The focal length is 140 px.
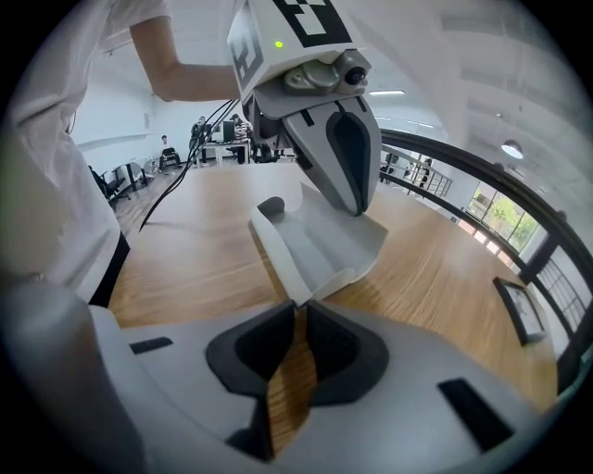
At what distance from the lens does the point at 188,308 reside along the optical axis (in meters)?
0.085

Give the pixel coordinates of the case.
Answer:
(321, 245)

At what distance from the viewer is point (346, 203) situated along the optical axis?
9.3 cm

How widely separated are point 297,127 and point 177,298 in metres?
0.163

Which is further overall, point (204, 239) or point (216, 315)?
point (204, 239)

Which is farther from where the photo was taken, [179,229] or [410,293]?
[179,229]

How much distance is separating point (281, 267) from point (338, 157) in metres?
0.102

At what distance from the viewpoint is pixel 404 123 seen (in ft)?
10.437

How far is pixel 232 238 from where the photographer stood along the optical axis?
161 mm

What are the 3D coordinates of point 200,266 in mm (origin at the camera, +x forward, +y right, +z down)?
(124, -102, 35)

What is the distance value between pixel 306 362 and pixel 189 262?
0.145 metres

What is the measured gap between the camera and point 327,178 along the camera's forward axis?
90 mm

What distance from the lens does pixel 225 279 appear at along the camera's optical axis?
0.382 feet

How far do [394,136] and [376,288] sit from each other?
799 millimetres

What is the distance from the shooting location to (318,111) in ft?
0.264

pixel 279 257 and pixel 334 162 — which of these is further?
pixel 279 257

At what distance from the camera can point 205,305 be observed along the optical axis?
3.58 inches

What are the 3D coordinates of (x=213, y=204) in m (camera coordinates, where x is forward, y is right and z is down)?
(0.235, -0.162, -0.054)
